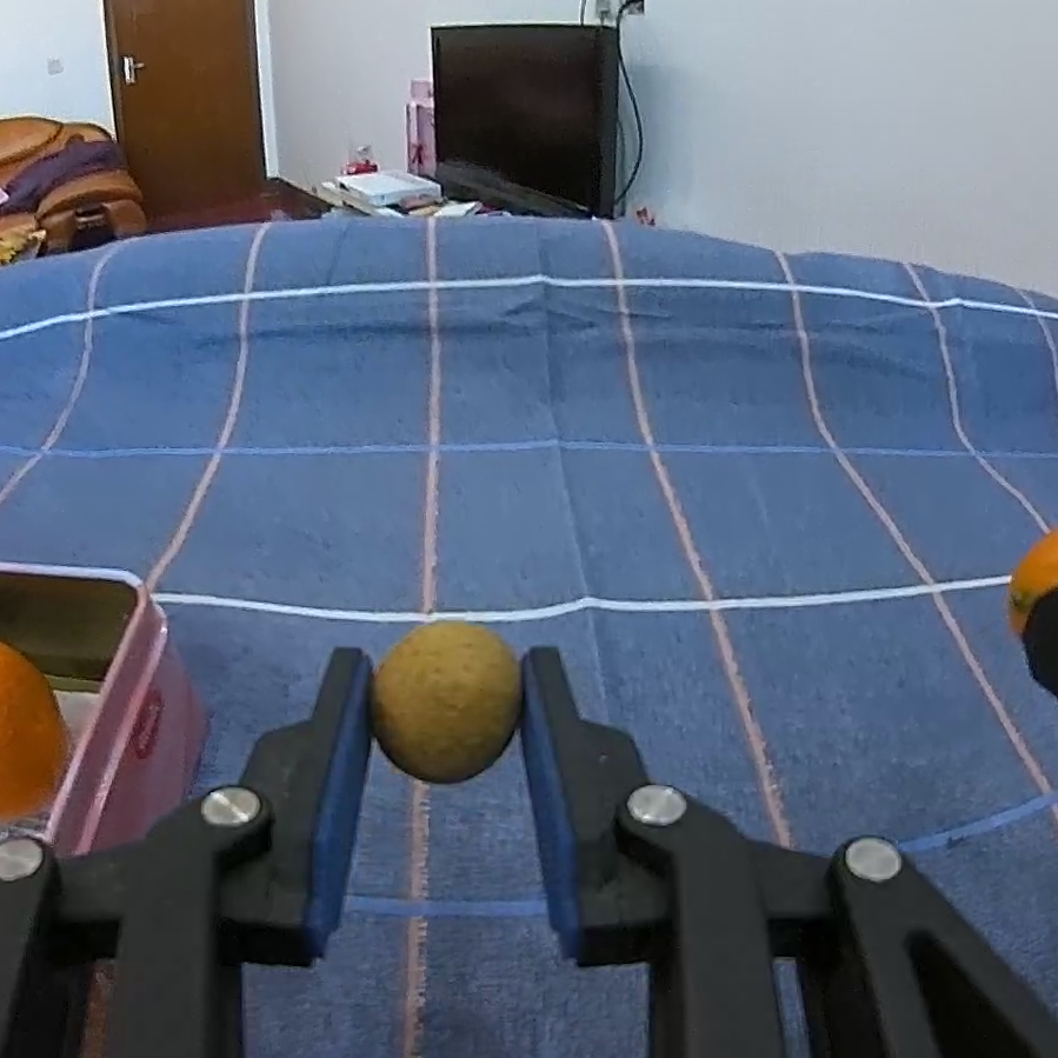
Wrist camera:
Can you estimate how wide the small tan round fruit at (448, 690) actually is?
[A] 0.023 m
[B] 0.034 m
A

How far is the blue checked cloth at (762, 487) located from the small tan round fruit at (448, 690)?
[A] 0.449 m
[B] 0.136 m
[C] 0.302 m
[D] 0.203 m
D

